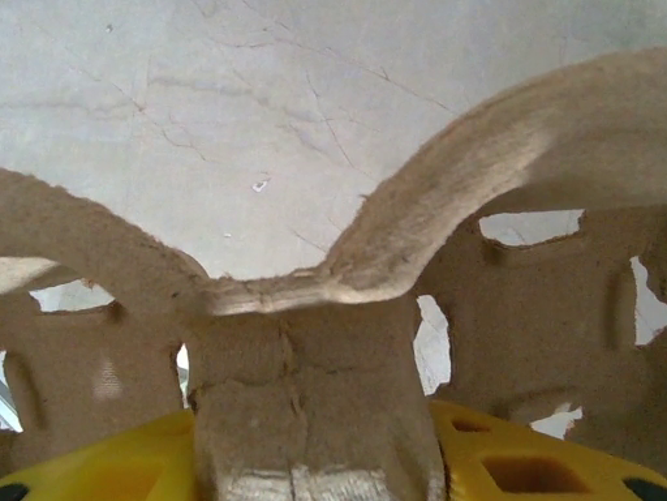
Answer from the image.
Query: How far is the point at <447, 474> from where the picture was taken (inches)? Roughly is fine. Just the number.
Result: 3
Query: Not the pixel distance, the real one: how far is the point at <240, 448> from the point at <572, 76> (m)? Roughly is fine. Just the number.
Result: 0.06
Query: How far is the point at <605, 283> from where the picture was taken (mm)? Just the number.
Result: 105
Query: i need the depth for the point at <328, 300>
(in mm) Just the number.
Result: 64
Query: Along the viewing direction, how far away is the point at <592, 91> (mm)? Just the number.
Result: 61
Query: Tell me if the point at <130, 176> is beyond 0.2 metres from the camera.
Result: Yes.
